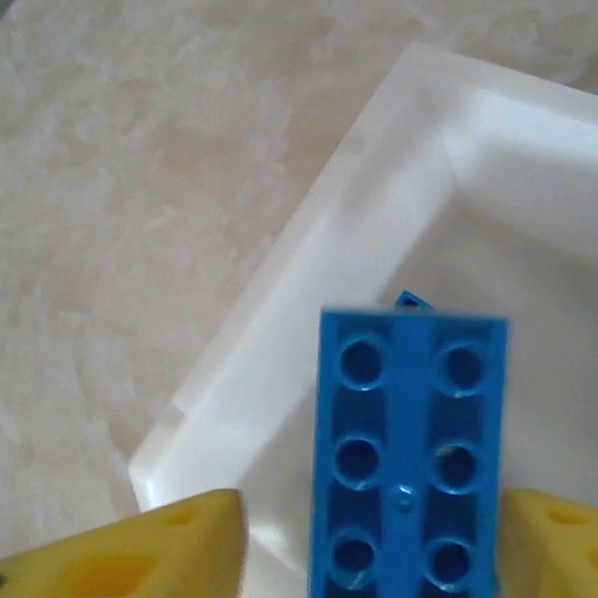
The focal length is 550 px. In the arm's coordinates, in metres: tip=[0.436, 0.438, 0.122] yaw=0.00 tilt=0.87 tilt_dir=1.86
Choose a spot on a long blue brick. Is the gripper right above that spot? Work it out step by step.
Long blue brick: pixel (406, 457)
Going straight down, the gripper lands at: (372, 517)
Gap right in the image ≈ 0.008 m
Gap up in the image ≈ 0.009 m
Image right, in the arm's axes = (cos(yaw), sin(yaw)) = (cos(0.00), sin(0.00)) = (1.000, 0.000)
Image up, in the arm's axes = (-sin(yaw), cos(yaw)) = (0.000, 1.000)
Move = gap right · image right + gap up · image up = 0.008 · (1.000, 0.000) + 0.009 · (0.000, 1.000) = (0.008, 0.009) m
Goal = tip + move = (0.436, 0.438) + (0.008, 0.009) = (0.444, 0.447) m
Length of the move = √(0.008² + 0.009²) = 0.012 m
Lined up (within 0.02 m)? 0.012 < 0.02, so yes
